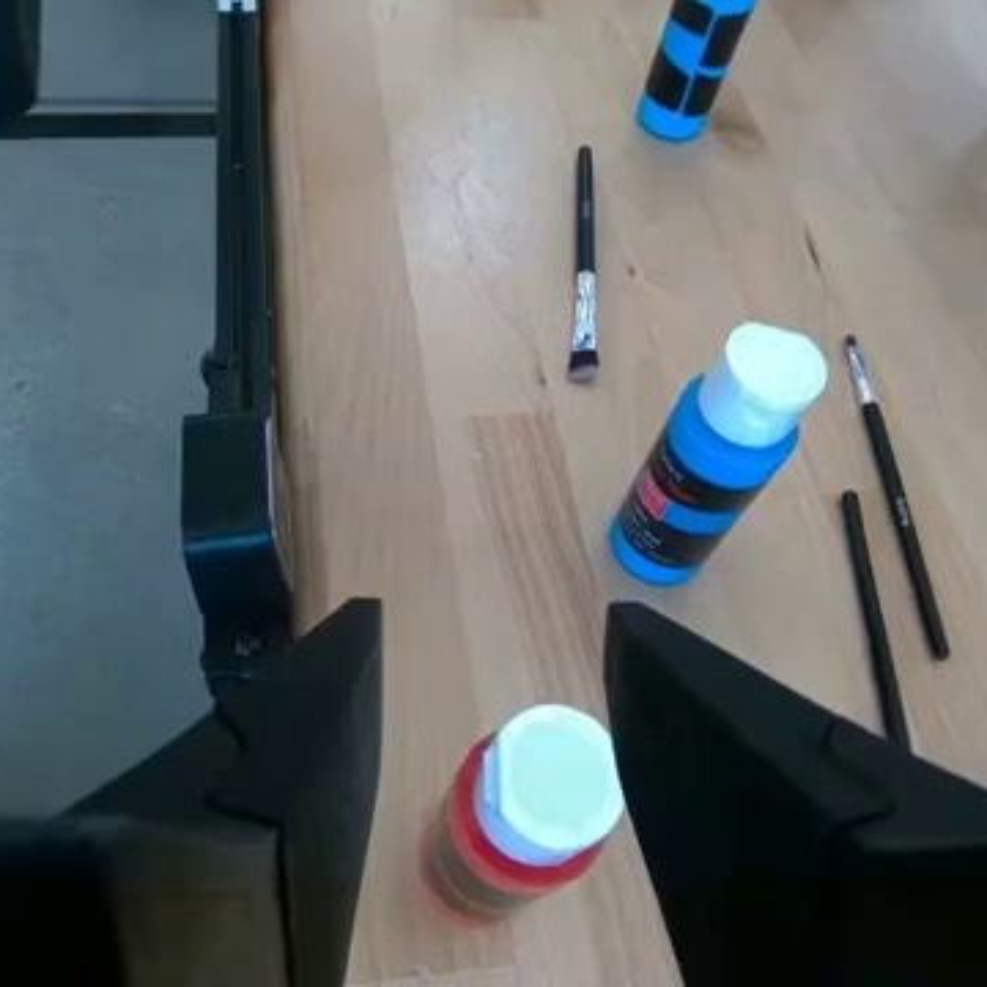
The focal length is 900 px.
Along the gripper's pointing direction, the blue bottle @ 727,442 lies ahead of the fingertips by 13.2 centimeters.
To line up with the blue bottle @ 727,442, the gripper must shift right.
